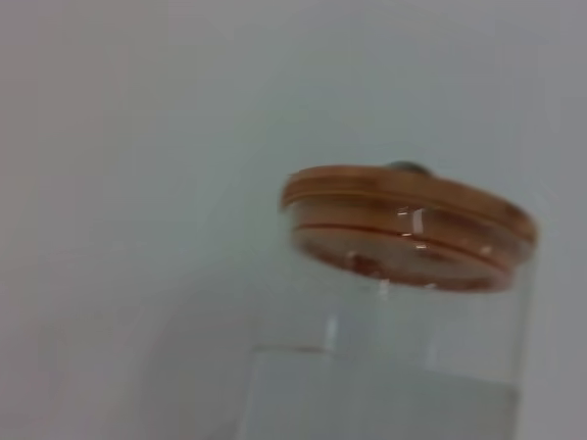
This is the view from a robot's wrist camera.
d_depth(the spot at (577, 231), the spot at (15, 372)):
0.090 meters
the spot at (10, 230) distance from lens:
0.421 meters
distance camera to the spot at (49, 51):
0.444 meters
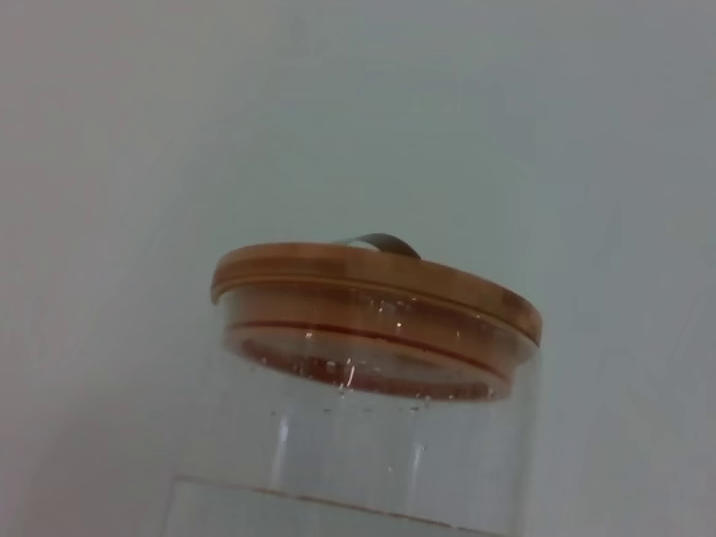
d_depth(the spot at (595, 488), the spot at (152, 516)):
0.081 meters
the spot at (102, 57) distance from lens:
0.459 meters
distance camera to the spot at (275, 453):
0.345 meters
